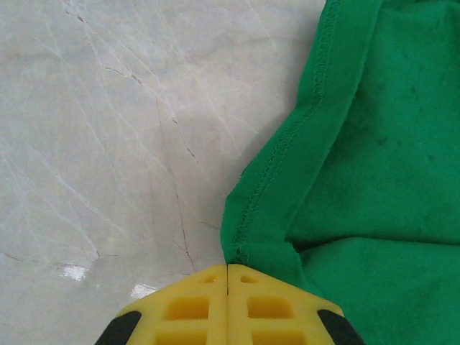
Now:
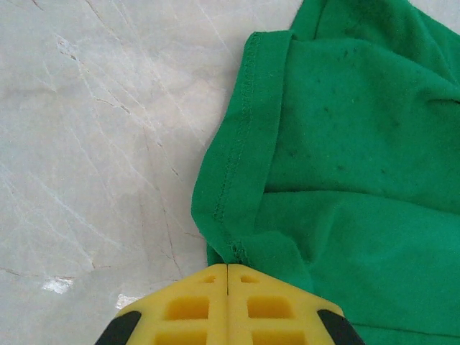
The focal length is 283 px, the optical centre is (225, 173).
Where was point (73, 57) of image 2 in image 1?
[80, 18]
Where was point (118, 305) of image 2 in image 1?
[124, 297]
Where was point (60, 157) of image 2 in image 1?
[63, 132]
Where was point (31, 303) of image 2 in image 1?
[31, 291]
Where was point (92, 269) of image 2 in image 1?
[96, 257]
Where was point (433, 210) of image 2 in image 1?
out of view
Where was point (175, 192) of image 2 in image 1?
[189, 176]
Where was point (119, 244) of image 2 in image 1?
[127, 231]
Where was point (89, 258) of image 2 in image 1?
[93, 245]
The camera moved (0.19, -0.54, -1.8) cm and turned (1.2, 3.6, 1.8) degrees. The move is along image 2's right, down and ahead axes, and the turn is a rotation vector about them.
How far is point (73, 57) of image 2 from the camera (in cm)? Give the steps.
Same point in image 1: (80, 18)
Lens distortion: small
Corrected for the turn = (80, 18) rotated by (-1.2, -3.6, -1.8) degrees = (54, 25)
Disparity in y = 25 − 57 = -32 px
Pixels from centre = 25 − 173 = -148 px
Depth = (focal length × move down − pixels from centre × move ahead) / disparity = (283 × (-0.54) − (-148) × (-1.8)) / (-32) = (-152.82 − 266.4) / (-32) = -419.22 / (-32) = 13.1 cm
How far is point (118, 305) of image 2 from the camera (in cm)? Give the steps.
Same point in image 1: (124, 297)
Lens distortion: small
Corrected for the turn = (124, 297) rotated by (-1.2, -3.6, -1.8) degrees = (107, 311)
Disparity in x = 107 − 118 = -11 px
Pixels from centre = 107 − 225 = -118 px
Depth = (focal length × move right − pixels from centre × move ahead) / disparity = (283 × 0.19 − (-118) × (-1.8)) / (-11) = (53.77 − 212.4) / (-11) = -158.63 / (-11) = 14.4 cm
